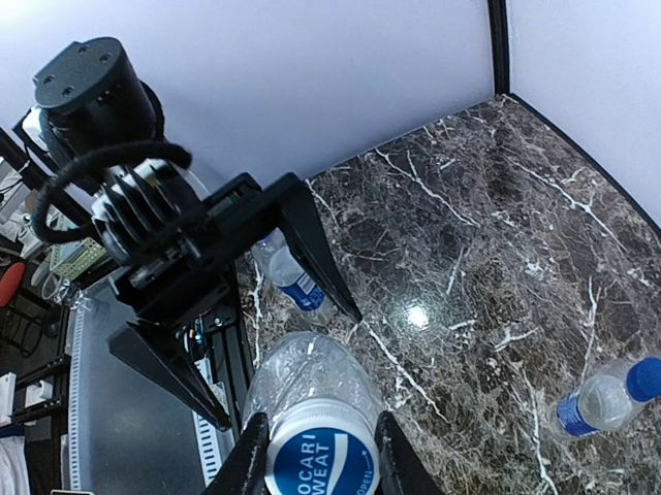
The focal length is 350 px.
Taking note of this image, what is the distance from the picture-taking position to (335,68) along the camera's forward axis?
0.615 meters

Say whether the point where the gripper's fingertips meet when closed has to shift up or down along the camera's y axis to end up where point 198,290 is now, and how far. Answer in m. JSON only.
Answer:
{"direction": "up", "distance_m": 0.026}

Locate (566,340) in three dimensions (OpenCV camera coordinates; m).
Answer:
(0.336, 0.126, 0.393)

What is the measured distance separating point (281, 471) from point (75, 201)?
2.579 ft

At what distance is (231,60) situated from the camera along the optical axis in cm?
54.6

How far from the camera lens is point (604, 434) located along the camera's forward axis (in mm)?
305

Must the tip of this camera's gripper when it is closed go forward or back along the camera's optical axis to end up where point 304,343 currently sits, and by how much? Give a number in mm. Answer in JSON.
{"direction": "forward", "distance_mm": 53}

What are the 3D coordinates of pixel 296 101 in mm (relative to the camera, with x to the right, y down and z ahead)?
(-46, -285, 645)

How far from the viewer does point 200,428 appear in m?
0.498

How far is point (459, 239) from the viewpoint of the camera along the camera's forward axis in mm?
540

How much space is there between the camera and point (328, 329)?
1.740 ft

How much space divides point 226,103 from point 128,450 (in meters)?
0.670

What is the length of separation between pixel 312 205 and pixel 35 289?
2664mm

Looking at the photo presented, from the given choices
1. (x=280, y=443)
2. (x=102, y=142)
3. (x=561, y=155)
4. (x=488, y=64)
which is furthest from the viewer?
(x=488, y=64)

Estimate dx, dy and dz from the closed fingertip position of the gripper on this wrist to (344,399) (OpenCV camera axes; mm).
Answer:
(6, -9, 1)

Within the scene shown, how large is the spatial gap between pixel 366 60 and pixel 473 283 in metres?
0.457

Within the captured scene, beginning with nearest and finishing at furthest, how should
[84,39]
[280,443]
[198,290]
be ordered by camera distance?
1. [280,443]
2. [198,290]
3. [84,39]

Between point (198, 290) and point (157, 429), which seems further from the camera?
point (157, 429)

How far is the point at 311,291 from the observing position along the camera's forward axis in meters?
0.456

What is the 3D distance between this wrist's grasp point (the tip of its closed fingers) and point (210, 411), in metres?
0.098

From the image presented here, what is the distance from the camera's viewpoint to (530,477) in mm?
318

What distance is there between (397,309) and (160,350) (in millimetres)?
397

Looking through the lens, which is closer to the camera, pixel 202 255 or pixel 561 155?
pixel 202 255

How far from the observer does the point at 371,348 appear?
1.615ft

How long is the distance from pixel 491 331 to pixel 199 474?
19.12 inches

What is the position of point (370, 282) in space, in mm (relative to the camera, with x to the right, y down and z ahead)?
(78, 53, 553)

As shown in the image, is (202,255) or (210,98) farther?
(210,98)
